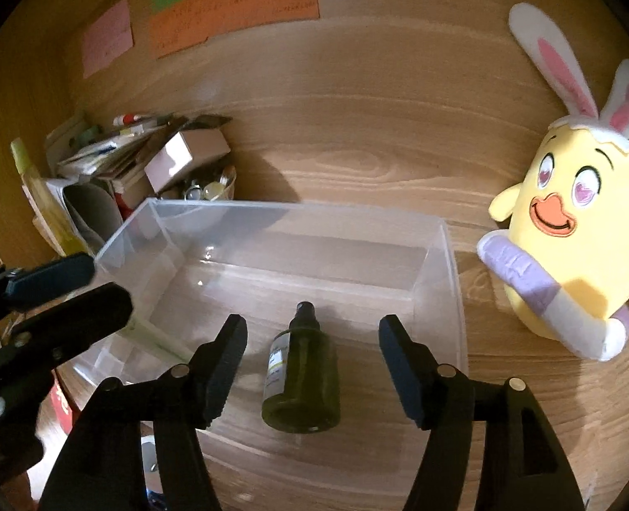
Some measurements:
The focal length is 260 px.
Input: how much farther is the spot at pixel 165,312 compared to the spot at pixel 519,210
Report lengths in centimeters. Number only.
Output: 5.0
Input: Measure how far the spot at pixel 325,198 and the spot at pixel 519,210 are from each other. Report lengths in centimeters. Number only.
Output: 20.5
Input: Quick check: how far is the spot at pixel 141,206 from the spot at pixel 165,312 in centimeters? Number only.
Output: 10.3
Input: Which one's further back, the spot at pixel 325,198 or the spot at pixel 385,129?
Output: spot at pixel 325,198
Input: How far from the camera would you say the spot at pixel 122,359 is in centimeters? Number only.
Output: 16.8
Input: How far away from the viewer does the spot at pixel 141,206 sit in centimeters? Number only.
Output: 19.9
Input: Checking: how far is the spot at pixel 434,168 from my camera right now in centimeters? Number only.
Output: 22.8
